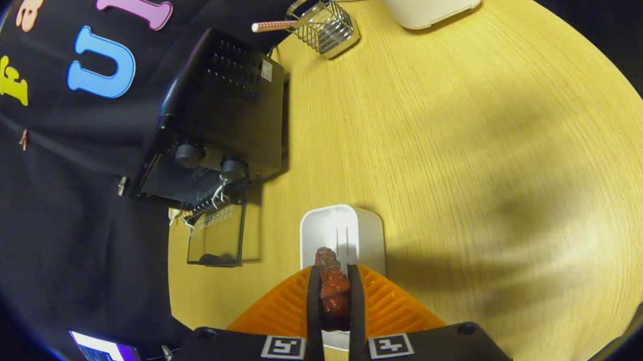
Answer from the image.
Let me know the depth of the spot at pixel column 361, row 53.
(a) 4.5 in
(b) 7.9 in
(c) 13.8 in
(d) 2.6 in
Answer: (c) 13.8 in
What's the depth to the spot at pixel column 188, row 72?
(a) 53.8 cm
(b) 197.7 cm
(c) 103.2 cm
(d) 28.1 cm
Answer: (d) 28.1 cm
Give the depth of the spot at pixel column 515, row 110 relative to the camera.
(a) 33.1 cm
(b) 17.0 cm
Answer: (b) 17.0 cm
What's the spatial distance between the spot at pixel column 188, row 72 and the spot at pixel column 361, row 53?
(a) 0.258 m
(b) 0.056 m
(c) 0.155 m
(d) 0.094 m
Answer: (a) 0.258 m
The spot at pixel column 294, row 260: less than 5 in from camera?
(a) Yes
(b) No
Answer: (b) No
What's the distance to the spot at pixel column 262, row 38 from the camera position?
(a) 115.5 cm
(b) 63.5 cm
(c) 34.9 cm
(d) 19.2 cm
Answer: (b) 63.5 cm
